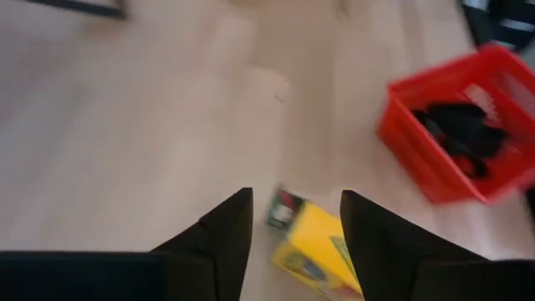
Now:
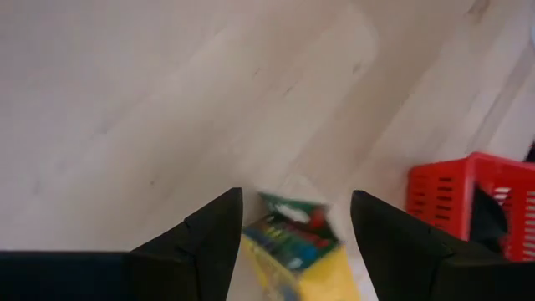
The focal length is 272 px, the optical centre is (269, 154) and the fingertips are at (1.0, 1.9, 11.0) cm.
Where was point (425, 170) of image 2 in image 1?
[385, 118]
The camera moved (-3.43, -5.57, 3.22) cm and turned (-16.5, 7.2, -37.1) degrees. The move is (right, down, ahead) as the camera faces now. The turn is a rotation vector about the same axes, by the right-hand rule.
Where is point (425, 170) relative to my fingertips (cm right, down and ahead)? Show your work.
Match in image 1: (385, 118)
Lens distortion: small
Without the rotation = (385, 118) rotated by (16.5, -7.2, 37.1) degrees = (375, 112)
Parallax in y = 112 - 170 = -58 px
Pixels from centre = 112 - 154 = -42 px
Depth = (focal length × move down - pixels from centre × move ahead) / parallax = (272 × (-5.57) - (-42) × 3.22) / (-58) = (-1515.04 - (-135.24)) / (-58) = -1379.8 / (-58) = 23.8 cm
Right of the camera = (x - centre x) × depth / focal length = (425 - 269) × 23.8 / 272 = 13.7 cm
Down from the camera = (y - centre y) × depth / focal length = (170 - 154) × 23.8 / 272 = 1.4 cm
Offset = (right, down, depth) - fingertips = (13.7, 1.4, 23.8) - (1.0, 1.9, 11.0) = (12.7, -0.5, 12.8) cm
Between the fingers? no
